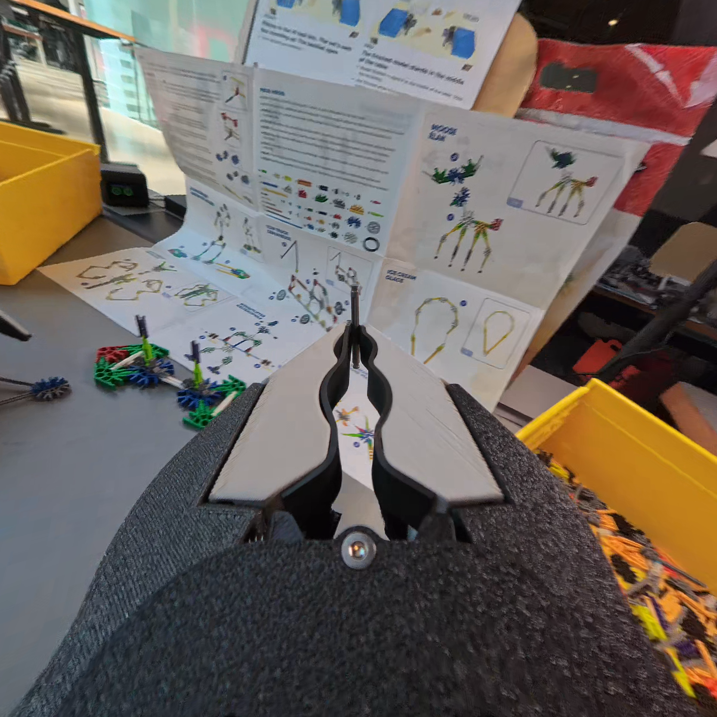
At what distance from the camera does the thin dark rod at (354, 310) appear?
The depth is 0.144 m.
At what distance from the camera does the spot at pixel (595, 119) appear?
The depth is 0.271 m.
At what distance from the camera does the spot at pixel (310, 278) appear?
The depth is 0.422 m.
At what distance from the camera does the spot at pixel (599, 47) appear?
The depth is 0.247 m.
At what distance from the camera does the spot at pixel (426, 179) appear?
The depth is 0.308 m.
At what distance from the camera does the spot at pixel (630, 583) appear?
The depth is 0.254 m.
